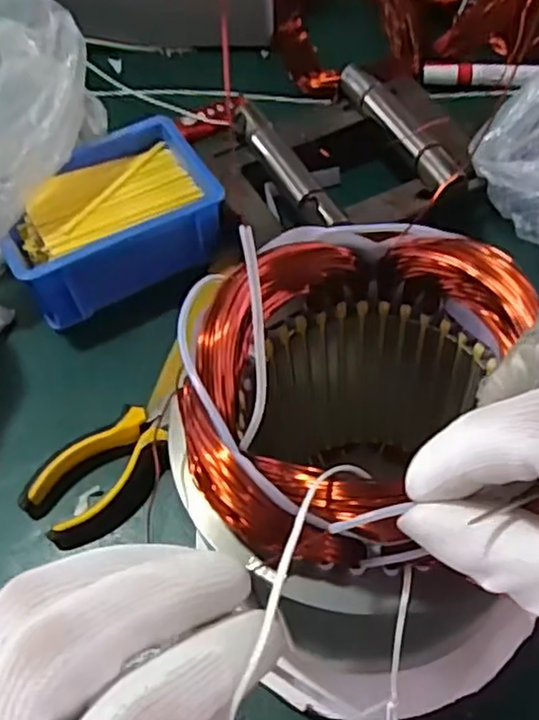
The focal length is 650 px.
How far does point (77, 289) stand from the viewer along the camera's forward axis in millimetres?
464

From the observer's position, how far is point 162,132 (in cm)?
52.1

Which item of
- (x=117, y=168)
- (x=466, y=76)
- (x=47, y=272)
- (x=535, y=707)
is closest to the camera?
(x=535, y=707)

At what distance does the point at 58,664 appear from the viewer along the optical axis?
13.3 centimetres

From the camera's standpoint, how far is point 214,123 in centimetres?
59.6

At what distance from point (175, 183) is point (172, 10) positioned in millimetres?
236

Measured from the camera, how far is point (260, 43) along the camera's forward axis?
2.150 ft

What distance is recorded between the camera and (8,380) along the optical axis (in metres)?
0.46

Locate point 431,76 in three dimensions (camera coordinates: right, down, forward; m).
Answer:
(0.144, -0.231, 0.617)

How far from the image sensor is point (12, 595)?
0.515 ft

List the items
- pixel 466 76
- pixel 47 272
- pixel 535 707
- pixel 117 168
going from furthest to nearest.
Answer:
pixel 466 76
pixel 117 168
pixel 47 272
pixel 535 707

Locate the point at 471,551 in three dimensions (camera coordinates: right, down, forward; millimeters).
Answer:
(53, 51, 158)

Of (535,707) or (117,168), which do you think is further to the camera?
(117,168)

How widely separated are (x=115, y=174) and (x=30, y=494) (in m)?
0.23

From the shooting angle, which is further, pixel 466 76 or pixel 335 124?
pixel 466 76

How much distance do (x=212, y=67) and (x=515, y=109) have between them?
1.005 feet

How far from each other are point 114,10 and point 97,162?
0.704 ft

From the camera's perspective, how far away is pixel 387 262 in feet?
0.89

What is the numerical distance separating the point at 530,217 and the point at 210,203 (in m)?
0.22

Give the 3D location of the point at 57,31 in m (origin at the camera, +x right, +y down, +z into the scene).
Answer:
(-0.129, -0.195, 0.486)

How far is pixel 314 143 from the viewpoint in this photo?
0.54m

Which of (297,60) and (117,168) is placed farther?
(297,60)

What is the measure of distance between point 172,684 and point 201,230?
37.8 cm
